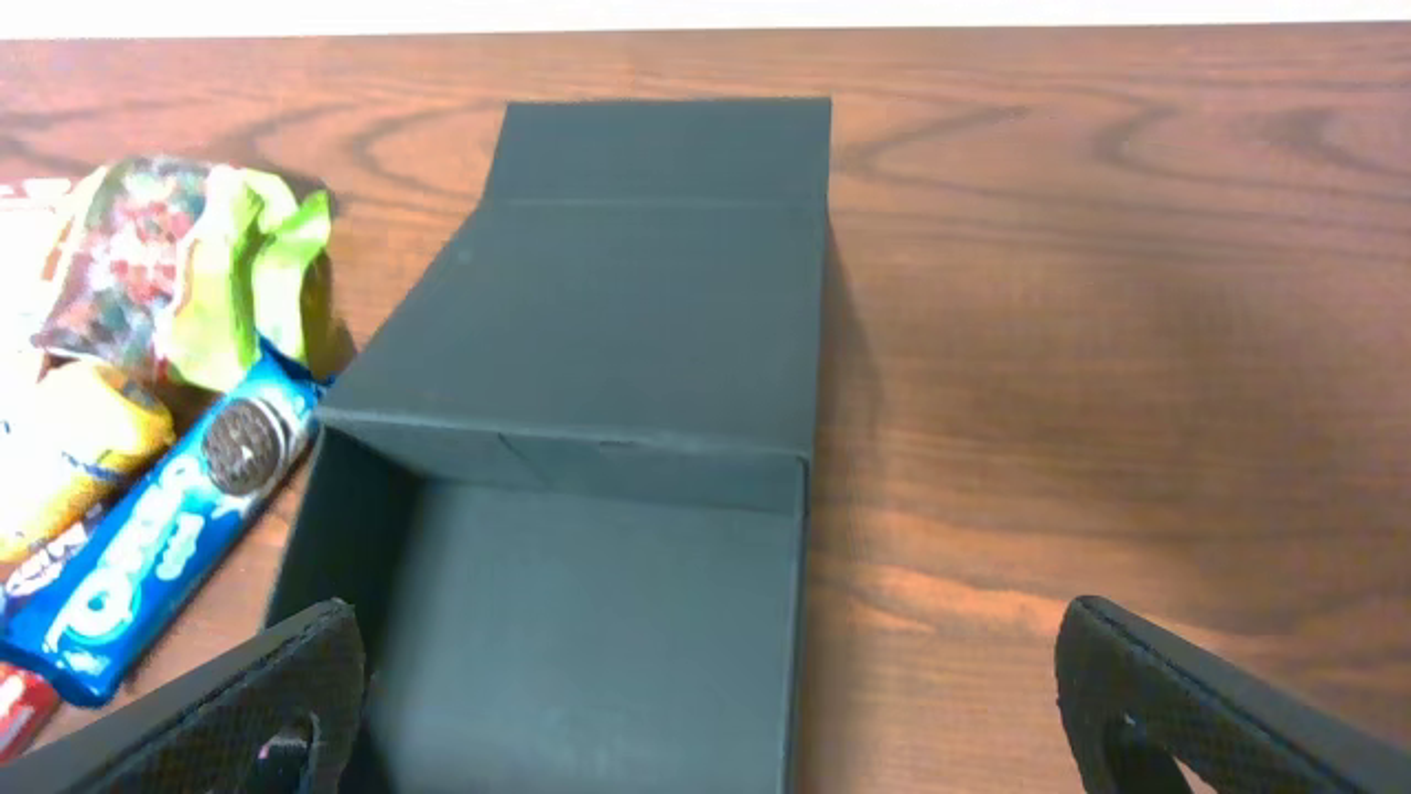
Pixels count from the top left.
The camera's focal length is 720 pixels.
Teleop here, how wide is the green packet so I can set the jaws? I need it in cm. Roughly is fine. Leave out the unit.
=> 15
